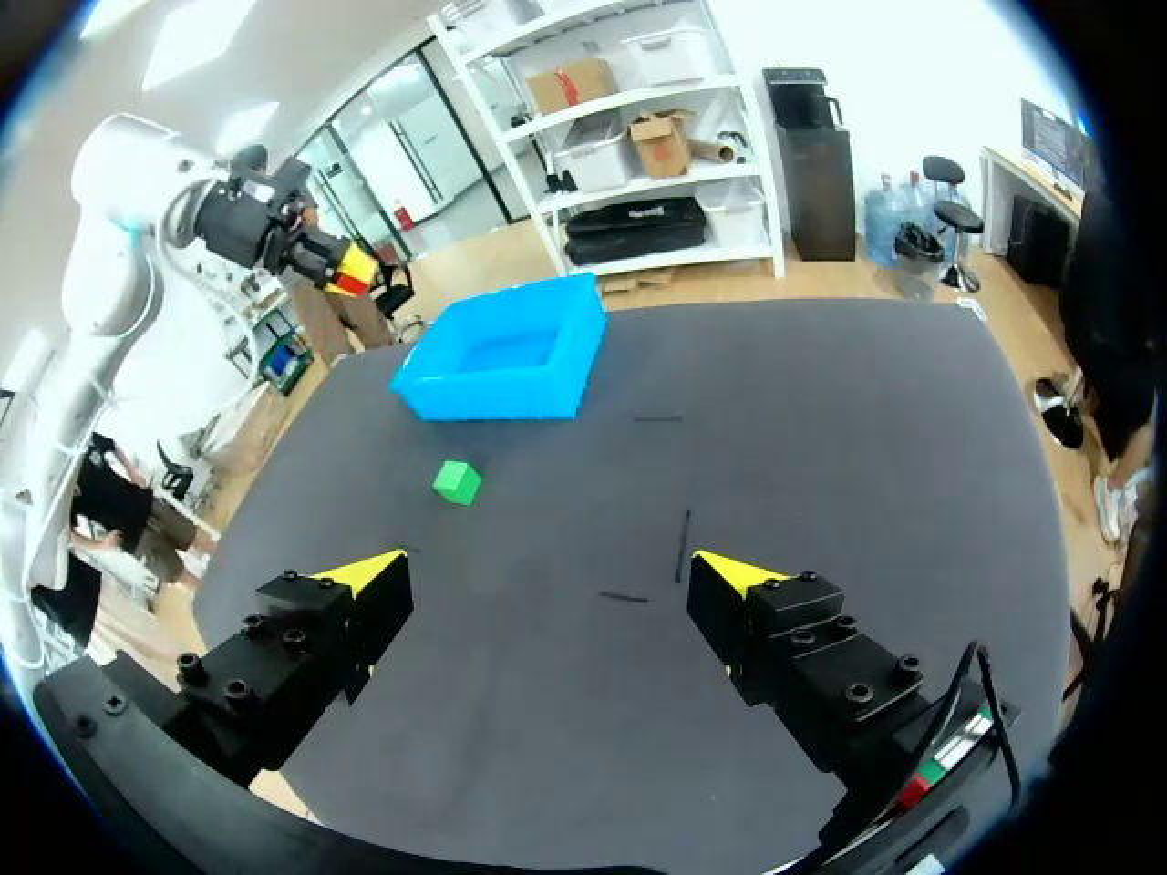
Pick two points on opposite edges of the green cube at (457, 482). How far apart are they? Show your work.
Actual span ≈ 4.5 cm
Endpoints: (437, 472), (478, 492)
Span in pixels = sqrt((478 - 437)^2 + (492 - 472)^2) = 46 px
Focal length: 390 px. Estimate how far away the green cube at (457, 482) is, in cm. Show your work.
Depth = focal length * actual span / span in pixels = 390 * 4.5 / 46 = 38.2 cm
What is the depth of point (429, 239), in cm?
376.6
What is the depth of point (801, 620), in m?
0.063
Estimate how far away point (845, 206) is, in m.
1.190
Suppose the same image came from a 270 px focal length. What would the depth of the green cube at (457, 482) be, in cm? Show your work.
Depth = focal length * actual span / span in pixels = 270 * 4.5 / 46 = 26.4 cm
